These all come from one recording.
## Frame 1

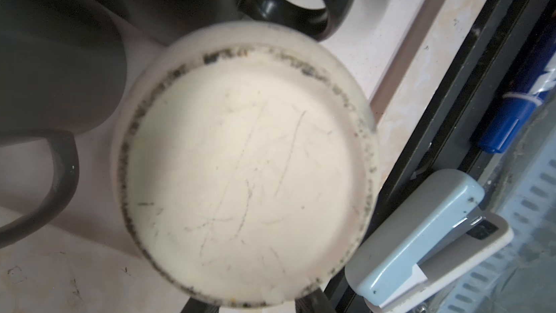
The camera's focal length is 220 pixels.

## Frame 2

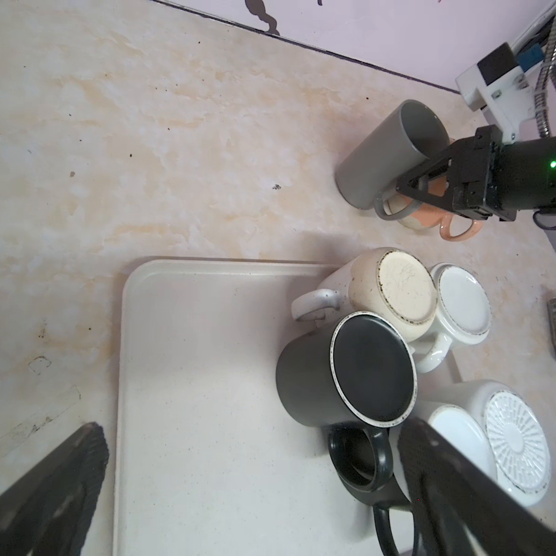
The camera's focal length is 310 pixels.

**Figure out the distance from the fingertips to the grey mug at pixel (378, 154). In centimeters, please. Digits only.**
36.2

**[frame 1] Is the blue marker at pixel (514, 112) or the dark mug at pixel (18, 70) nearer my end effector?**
dark mug

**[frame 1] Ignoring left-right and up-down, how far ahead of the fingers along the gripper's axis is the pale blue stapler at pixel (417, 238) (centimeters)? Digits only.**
4.6

